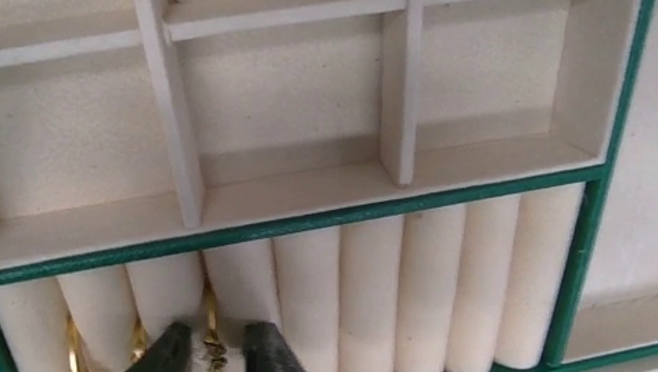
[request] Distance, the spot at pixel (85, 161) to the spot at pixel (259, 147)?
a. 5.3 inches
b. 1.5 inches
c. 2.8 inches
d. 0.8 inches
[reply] b
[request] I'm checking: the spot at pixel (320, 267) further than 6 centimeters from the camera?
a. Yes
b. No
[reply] a
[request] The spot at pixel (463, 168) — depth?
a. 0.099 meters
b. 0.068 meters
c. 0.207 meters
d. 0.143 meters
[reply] d
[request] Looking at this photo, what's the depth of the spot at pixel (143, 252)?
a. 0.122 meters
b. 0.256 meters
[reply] a
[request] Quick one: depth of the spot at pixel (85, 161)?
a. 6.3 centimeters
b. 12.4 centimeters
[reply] b
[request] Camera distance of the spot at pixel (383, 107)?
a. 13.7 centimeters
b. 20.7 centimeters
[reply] a
